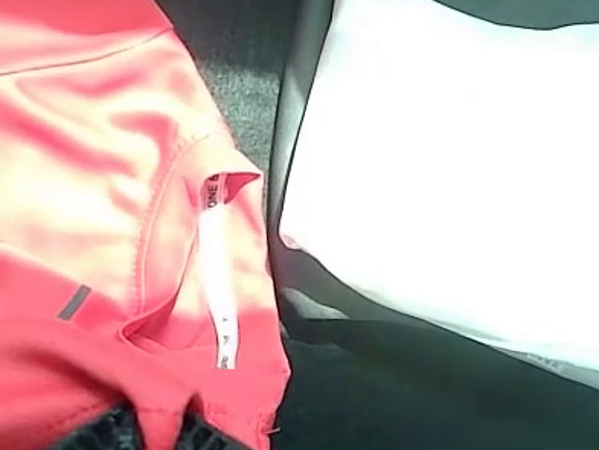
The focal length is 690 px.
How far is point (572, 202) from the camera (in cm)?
26.8
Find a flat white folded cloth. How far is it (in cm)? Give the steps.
Pixel: (490, 183)
Opposite edges: (470, 336), (518, 28)
Span in pixels = sqrt((518 - 470)^2 + (336 - 28)^2) = 312 px
Physical span ≈ 13.0 cm
Distance = focal length * physical span / span in pixels = 690 * 13.0 / 312 = 28.8 cm
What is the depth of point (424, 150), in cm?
27.9
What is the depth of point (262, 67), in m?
0.293
